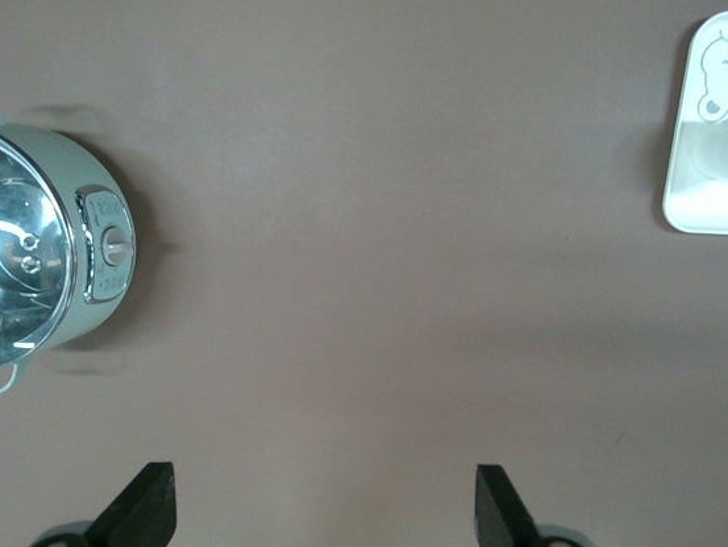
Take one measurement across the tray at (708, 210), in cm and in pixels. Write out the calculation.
Actual span ≈ 22.3 cm
Edges: (718, 15), (718, 233)
Apparent span = 233 − 15 = 218 px
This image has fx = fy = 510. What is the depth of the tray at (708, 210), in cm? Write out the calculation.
Depth = focal length × actual span / apparent span = 510 × 22.3 / 218 = 52.2 cm
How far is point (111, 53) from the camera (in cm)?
56.9
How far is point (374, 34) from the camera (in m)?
0.547
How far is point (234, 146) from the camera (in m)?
0.581
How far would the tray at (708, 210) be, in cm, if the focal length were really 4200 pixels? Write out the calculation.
Depth = focal length × actual span / apparent span = 4200 × 22.3 / 218 = 429.6 cm
